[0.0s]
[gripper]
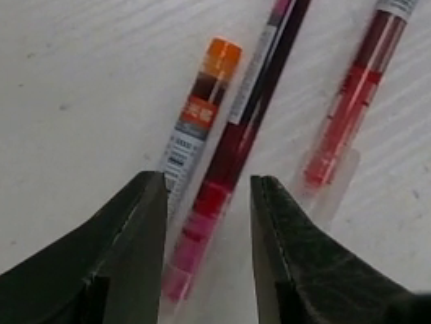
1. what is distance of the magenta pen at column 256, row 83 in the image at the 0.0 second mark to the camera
around 17.8 cm
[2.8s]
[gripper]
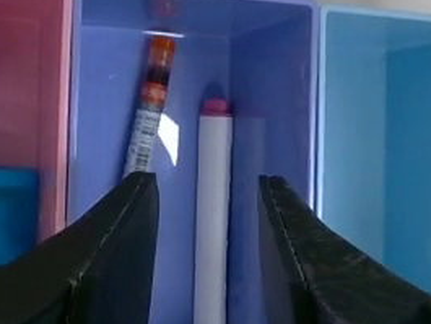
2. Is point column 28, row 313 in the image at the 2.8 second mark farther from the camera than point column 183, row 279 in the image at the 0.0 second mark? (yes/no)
no
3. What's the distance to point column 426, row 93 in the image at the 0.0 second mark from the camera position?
around 18.8 cm
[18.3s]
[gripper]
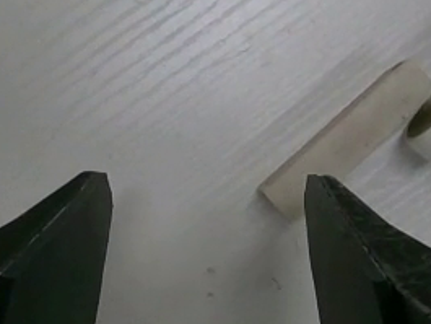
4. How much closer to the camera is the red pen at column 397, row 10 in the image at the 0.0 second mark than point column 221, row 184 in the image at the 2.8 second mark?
7.2 cm
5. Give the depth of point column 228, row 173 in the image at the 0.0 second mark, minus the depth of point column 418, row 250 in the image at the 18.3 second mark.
8.5 cm
